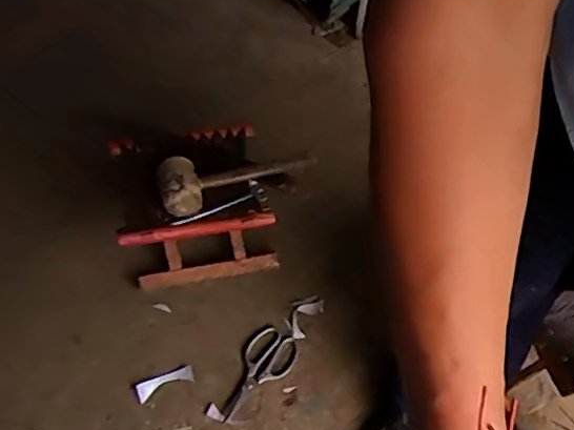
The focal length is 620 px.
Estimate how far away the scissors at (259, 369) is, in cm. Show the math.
Edge pixels: (221, 410), (298, 345)
True span across the view ≈ 19.2 cm
Span in pixels = √((298 - 221)² + (410 - 345)²) = 101 px
Depth = focal length · true span / span in pixels = 620 · 19.2 / 101 = 117.9 cm
